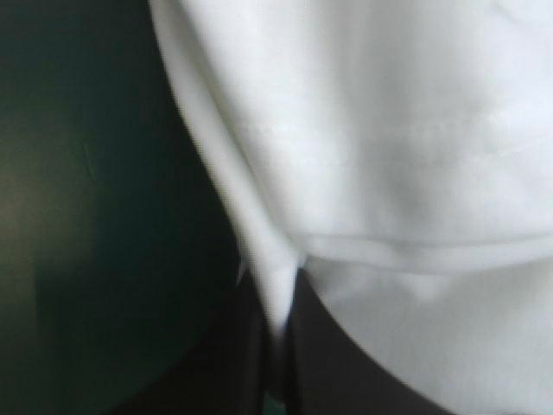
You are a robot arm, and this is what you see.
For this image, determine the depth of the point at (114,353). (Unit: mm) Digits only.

125

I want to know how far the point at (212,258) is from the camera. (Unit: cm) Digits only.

12.6

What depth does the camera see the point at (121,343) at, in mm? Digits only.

125

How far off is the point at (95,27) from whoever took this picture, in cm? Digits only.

11.3

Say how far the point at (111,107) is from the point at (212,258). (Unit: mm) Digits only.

51

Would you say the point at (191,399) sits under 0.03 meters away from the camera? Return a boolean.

False

